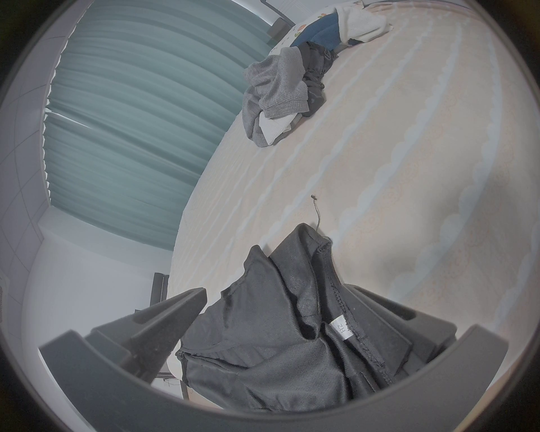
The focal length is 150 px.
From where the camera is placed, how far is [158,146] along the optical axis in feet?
3.923

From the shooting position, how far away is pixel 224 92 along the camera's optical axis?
3.453 ft

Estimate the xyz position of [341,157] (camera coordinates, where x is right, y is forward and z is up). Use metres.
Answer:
(0.090, 0.164, 0.073)

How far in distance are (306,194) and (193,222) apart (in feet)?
2.389

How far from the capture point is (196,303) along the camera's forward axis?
7.6 centimetres

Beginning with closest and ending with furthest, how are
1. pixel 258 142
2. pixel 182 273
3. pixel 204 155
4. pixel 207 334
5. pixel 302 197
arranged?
pixel 302 197 < pixel 207 334 < pixel 258 142 < pixel 182 273 < pixel 204 155

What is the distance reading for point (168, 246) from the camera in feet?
7.306

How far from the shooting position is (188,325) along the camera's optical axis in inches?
2.52

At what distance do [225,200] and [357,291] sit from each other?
1.361 ft

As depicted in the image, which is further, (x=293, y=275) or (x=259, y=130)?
(x=259, y=130)

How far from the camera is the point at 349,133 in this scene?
0.535 ft

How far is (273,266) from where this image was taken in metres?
0.178

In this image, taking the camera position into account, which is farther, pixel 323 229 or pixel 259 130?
pixel 259 130

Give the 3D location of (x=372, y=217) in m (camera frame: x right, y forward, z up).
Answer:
(0.095, 0.118, -0.001)

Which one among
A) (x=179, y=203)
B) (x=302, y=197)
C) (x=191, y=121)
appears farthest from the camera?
(x=179, y=203)

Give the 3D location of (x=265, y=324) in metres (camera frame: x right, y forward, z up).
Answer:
(-0.005, 0.157, -0.135)

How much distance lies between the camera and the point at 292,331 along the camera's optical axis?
4.88 inches

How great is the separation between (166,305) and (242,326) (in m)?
0.179

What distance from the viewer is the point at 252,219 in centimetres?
27.5

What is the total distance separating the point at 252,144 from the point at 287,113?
0.217 metres

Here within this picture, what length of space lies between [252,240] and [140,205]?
215.4cm

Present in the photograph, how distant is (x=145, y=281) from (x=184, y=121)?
2341 millimetres
